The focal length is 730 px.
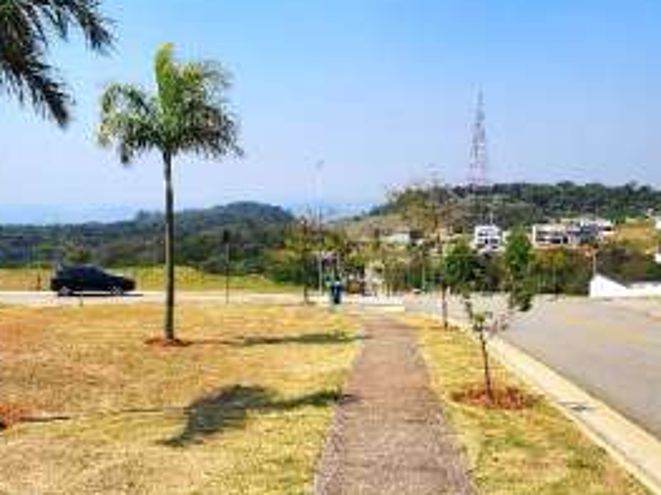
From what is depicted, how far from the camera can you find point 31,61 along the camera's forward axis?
1056cm

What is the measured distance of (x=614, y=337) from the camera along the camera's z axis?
24.0 metres

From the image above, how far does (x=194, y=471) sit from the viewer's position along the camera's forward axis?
8229mm

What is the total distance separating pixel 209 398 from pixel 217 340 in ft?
24.0

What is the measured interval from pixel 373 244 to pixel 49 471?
5161 cm

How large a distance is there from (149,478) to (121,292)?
27402 millimetres

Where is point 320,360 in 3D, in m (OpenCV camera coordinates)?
(-0.28, 2.53, 16.20)

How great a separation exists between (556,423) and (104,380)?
26.1 ft

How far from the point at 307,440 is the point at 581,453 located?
3.47 meters

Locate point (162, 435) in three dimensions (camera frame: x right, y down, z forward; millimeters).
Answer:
(-2298, 2552, 9699)

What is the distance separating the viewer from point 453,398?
12.4 m

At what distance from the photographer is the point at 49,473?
8.04 m

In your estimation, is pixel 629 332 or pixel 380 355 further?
pixel 629 332

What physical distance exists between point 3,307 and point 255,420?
1919 cm

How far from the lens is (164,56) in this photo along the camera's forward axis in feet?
57.3

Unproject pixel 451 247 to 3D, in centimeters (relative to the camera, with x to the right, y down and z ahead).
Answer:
(271, 1, 1692)

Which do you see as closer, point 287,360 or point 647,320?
point 287,360

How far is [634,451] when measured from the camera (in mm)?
9837

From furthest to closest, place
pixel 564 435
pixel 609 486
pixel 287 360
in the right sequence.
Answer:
1. pixel 287 360
2. pixel 564 435
3. pixel 609 486

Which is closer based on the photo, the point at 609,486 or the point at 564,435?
the point at 609,486

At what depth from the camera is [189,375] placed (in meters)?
14.2

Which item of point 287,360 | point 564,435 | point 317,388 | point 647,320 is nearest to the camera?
point 564,435

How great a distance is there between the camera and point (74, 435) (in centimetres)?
963
